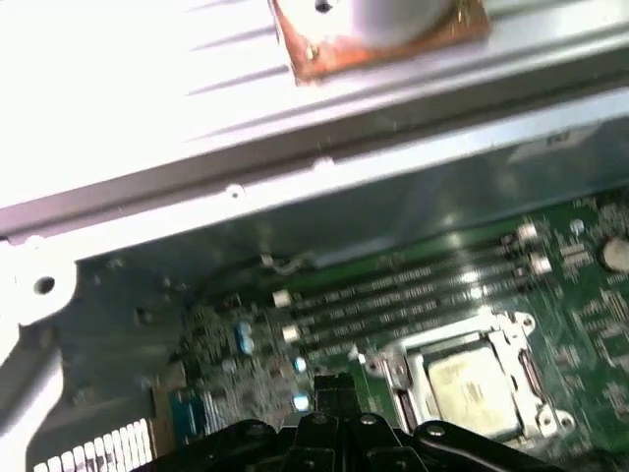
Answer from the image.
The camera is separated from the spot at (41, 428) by 4.8 inches.
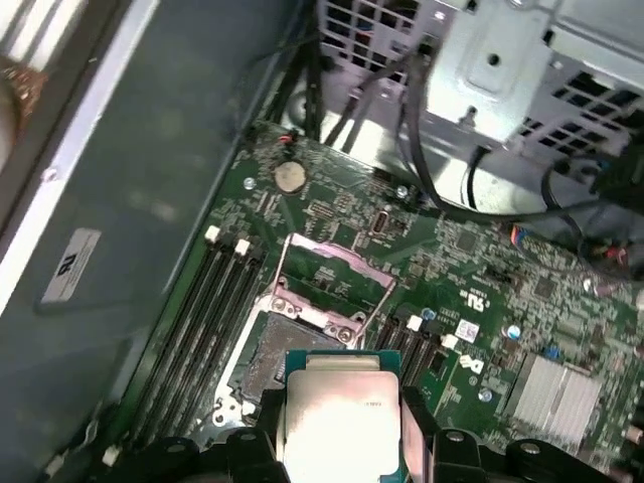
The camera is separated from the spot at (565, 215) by 10.0 inches.
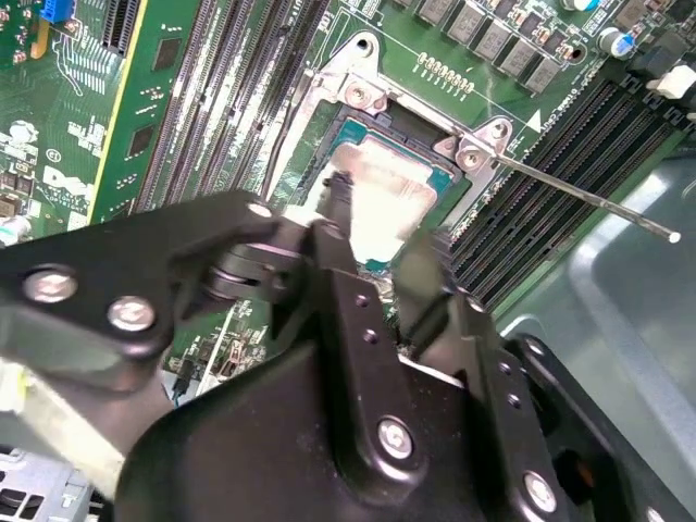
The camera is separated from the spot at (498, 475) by 2.7 inches.
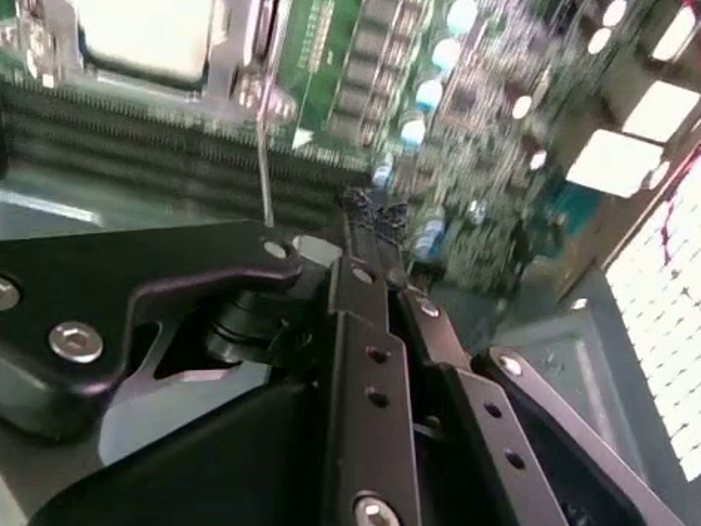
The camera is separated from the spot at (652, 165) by 7.1 inches.
